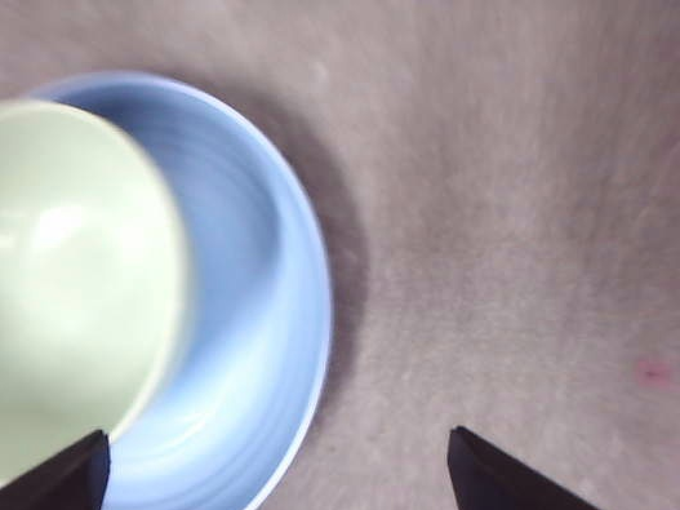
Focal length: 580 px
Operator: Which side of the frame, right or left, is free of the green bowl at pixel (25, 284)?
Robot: right
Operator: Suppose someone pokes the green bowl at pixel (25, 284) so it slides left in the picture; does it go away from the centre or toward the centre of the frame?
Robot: away from the centre
